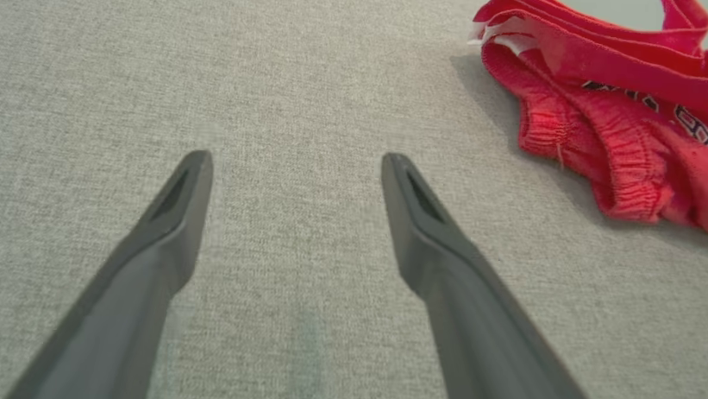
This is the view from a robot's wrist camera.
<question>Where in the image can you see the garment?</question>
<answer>[632, 104]</answer>
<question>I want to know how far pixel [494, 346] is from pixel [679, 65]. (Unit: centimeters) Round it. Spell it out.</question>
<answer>twenty-one centimetres</answer>
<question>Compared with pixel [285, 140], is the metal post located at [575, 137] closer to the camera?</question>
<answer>not in view</answer>
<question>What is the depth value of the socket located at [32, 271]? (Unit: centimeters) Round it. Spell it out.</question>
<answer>socket not visible</answer>
